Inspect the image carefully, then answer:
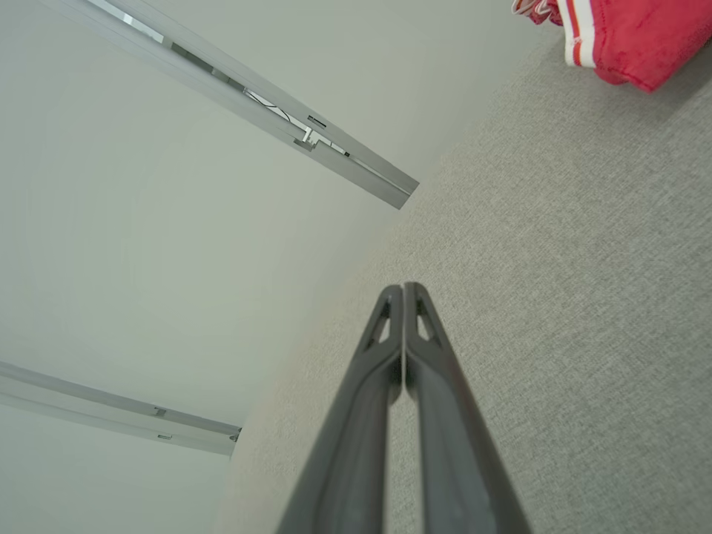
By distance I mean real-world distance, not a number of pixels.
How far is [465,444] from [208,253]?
0.875m

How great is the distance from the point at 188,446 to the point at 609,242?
127.7 centimetres

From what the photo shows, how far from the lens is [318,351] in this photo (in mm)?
490

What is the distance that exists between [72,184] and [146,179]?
149 millimetres

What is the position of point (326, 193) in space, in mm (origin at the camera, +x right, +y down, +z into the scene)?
(-60, -152, 768)

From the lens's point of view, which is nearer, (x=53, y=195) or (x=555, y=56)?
(x=555, y=56)

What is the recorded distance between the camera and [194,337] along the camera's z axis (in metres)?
1.022

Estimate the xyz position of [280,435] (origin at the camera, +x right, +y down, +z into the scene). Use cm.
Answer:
(-9.4, 21.2, 47.1)

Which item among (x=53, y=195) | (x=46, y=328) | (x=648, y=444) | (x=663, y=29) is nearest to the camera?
(x=648, y=444)

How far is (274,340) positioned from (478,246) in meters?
0.844

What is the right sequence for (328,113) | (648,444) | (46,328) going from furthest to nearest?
(46,328)
(328,113)
(648,444)

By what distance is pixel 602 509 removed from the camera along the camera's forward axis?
0.137m

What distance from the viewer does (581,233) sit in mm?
194

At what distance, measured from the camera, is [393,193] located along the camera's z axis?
30.10 inches

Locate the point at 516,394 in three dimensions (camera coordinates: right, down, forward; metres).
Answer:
(0.086, 0.068, 0.189)

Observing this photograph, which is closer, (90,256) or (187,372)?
(90,256)

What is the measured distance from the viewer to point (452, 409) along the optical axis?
0.066 m

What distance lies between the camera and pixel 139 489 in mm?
1134

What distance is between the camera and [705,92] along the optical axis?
163 mm

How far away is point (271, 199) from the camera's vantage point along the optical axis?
30.65 inches

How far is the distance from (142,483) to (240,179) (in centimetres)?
100.7

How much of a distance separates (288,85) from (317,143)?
11.0 centimetres
